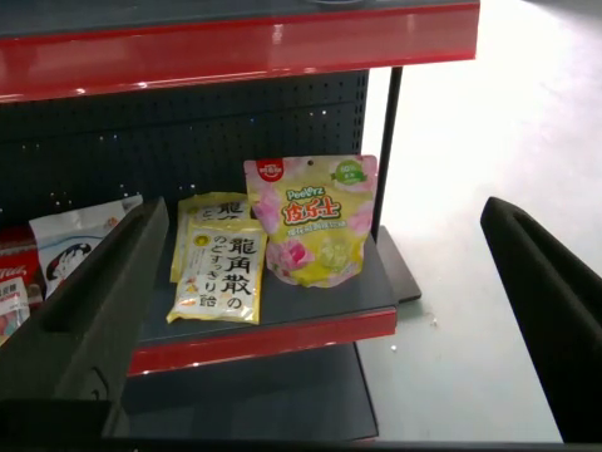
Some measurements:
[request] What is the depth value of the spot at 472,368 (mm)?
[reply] 1048 mm
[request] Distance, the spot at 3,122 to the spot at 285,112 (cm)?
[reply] 44.4 cm
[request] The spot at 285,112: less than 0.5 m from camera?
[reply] No
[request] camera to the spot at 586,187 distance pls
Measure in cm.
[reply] 147.4 cm
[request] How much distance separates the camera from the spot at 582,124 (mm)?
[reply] 1686 mm
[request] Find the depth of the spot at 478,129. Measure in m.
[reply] 1.659 m
